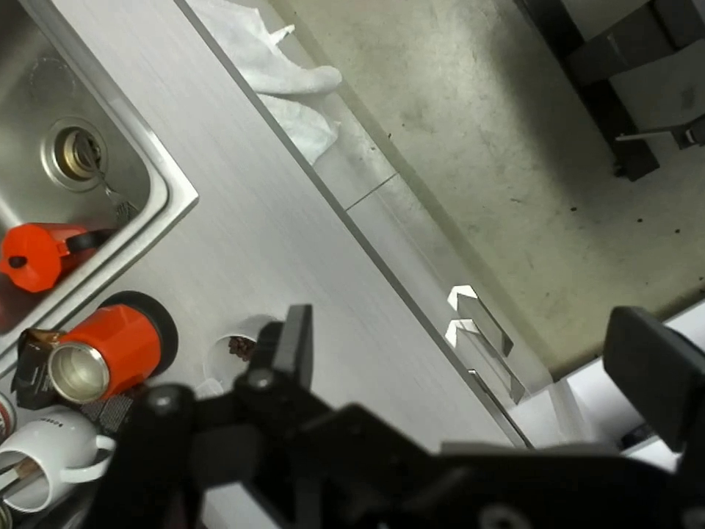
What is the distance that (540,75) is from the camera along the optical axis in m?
1.423

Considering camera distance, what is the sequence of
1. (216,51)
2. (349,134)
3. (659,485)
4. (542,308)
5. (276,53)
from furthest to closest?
1. (542,308)
2. (349,134)
3. (276,53)
4. (216,51)
5. (659,485)

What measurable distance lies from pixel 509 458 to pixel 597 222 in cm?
153.5

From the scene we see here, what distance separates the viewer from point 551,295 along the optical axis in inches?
61.46

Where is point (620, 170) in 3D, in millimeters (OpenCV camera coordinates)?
(712, -249, 1427)

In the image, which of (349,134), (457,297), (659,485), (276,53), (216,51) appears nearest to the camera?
(659,485)

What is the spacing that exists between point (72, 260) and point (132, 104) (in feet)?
0.837

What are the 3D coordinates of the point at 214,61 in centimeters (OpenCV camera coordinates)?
(-15.6, -22.9, 60.9)

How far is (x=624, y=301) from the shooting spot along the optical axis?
151.7 cm

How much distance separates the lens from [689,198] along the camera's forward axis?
4.640ft

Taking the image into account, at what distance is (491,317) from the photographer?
123.9cm

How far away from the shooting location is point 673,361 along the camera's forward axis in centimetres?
13.0

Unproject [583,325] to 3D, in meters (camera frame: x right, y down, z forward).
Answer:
(0.669, 0.176, 1.559)

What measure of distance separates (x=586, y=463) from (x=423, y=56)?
1518 mm

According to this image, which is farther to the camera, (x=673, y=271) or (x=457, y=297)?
(x=673, y=271)

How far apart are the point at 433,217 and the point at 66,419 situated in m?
1.130

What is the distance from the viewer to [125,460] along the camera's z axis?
91 millimetres

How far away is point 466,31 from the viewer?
144.0 centimetres

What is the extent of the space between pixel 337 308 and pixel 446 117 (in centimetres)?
101.7

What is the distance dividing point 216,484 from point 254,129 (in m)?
0.547

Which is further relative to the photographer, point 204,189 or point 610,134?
point 610,134

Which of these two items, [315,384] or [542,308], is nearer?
[315,384]

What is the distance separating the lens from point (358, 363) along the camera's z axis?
0.655m
